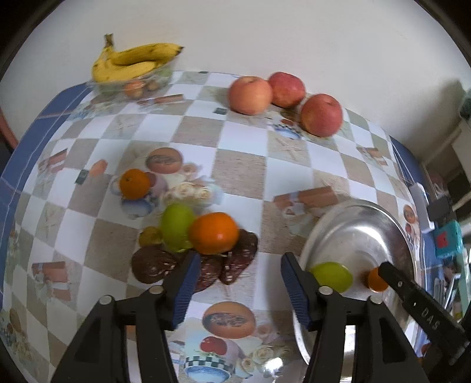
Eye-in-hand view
How far back from the lens is the big steel bowl? (Unit: cm) No need to be exact. Digits only.
22

From the camera, how far is the orange @ (213, 233)? (Unit: cm) No need to be exact. Digits only.
14

Can I get the width of the orange @ (213, 233)? (Unit: cm) No need to be exact. Digits only.
4

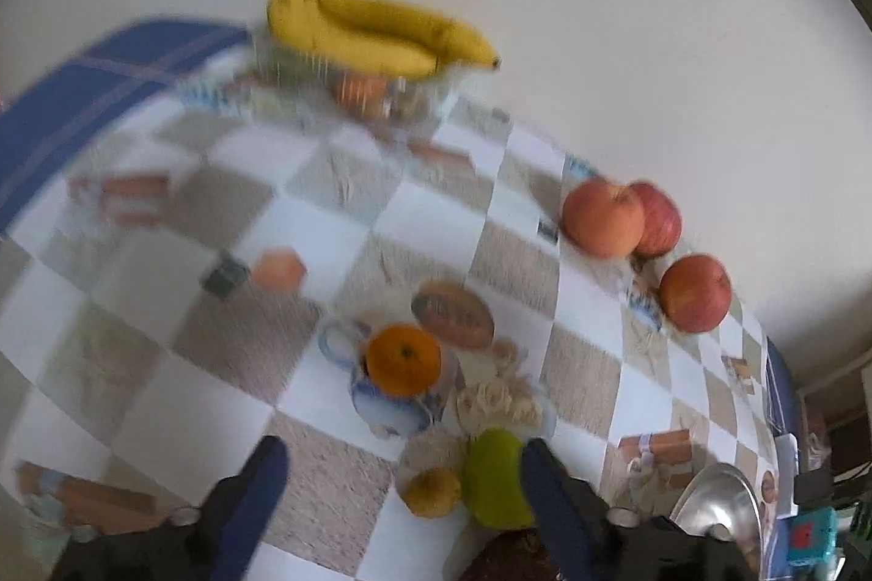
How far back from the lens is the orange @ (402, 360)? (Unit: cm) No need to be exact. Digits only.
18

From the camera, how far is the steel bowl? (Unit: cm) No need to be exact. Digits only.
22

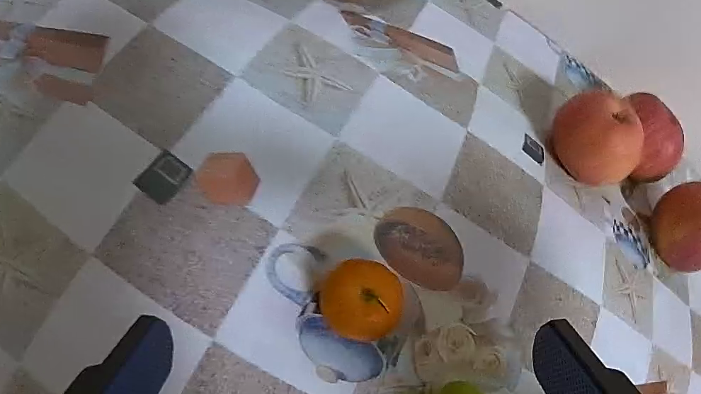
How far back from the lens is the orange @ (362, 293)? (Unit: cm) No need to be exact. Digits only.
18

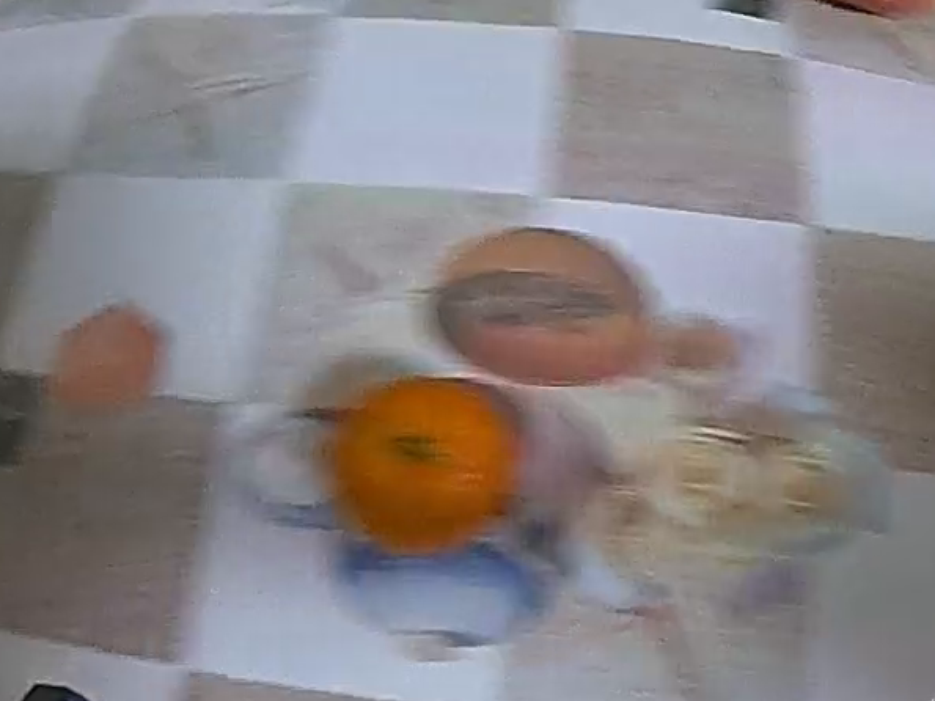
How far back from the lens is the orange @ (421, 450)? (Unit: cm) No need to be exact. Digits only.
19

